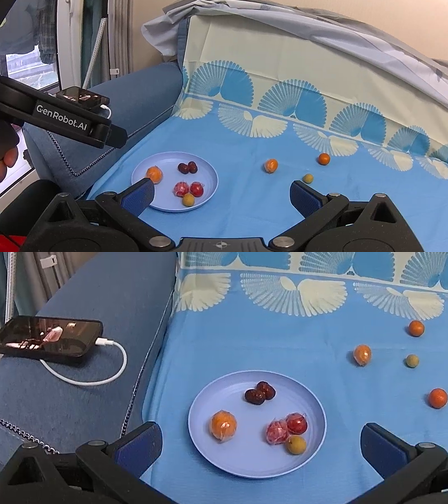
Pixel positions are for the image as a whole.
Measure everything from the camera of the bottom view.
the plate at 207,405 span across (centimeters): 20.4
